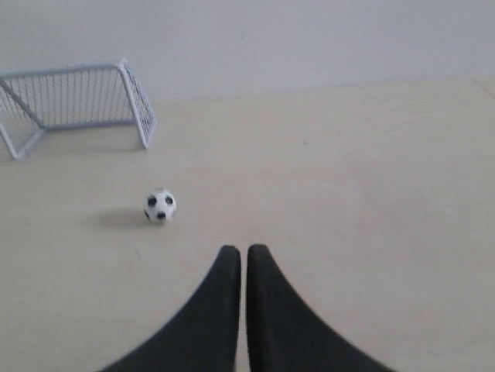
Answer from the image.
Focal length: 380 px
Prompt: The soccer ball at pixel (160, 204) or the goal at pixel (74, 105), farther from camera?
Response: The goal

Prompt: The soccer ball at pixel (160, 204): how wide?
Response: 3.7 centimeters

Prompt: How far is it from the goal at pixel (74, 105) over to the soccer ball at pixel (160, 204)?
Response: 34.1 centimeters

